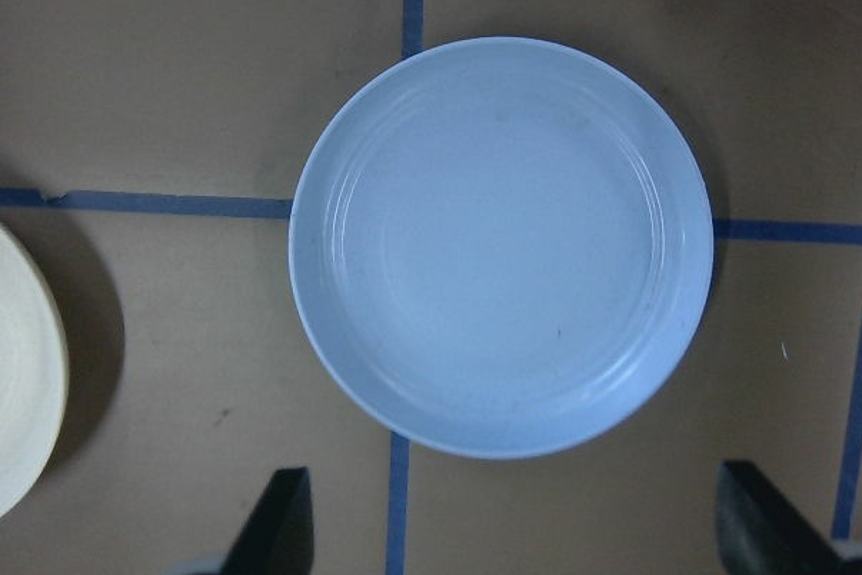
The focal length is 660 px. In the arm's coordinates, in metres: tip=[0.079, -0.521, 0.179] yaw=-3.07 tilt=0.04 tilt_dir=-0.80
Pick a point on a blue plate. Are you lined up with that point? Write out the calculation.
Blue plate: at (501, 231)
Spot straight below the gripper: (494, 324)
Error right in the image ~ 0.003 m
Error up in the image ~ 0.047 m
Image right, in the arm's axes = (cos(yaw), sin(yaw)) = (cos(-3.07), sin(-3.07)) = (-0.997, -0.072)
Image up, in the arm's axes = (-sin(yaw), cos(yaw)) = (0.072, -0.997)
Move = error right * image right + error up * image up = 0.003 * (-0.997, -0.072) + 0.047 * (0.072, -0.997) = (0.000, -0.047) m
Target = tip + move = (0.079, -0.521) + (0.000, -0.047) = (0.079, -0.568) m
Distance to move = sqrt(0.000**2 + (-0.047)**2) = 0.047 m
Lined up (within 0.02 m)? 0.047 >= 0.02, so no
